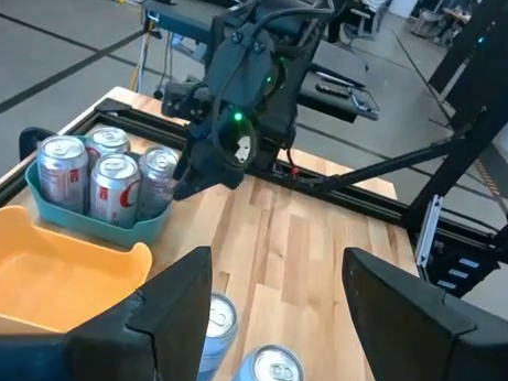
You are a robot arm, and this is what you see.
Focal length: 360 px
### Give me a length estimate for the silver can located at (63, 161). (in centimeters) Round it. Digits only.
10

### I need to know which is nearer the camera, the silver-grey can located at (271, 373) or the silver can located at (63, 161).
silver-grey can

